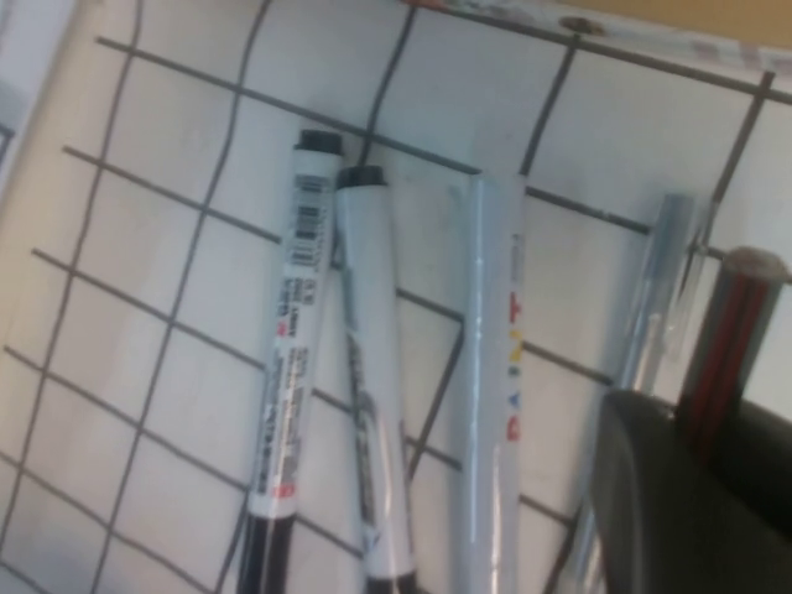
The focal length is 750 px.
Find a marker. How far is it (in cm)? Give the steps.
Location: (317, 154)
Edges: (271, 361), (315, 367)
Size in the image = √((315 - 271)² + (367 - 361)²) = 44 px
True size ≈ 1.3 cm
Depth = focal length · true size / size in the image = 750 · 1.3 / 44 = 22.2 cm
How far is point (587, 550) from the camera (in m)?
0.201
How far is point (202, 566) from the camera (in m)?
0.258
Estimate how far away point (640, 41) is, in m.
0.189
